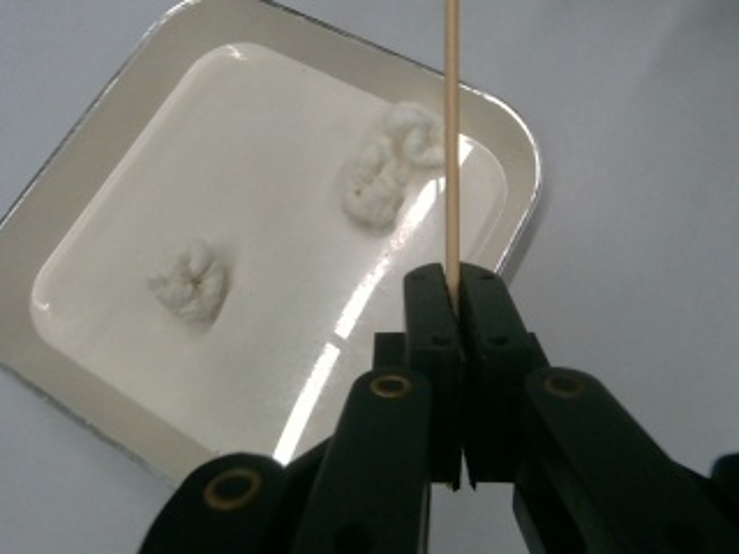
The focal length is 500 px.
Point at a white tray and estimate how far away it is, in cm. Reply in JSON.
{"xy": [208, 146], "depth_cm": 18.5}
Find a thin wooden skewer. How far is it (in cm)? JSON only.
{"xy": [453, 271], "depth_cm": 10.3}
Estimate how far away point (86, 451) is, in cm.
16.1
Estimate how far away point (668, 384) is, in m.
0.154
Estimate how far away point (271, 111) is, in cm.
18.7
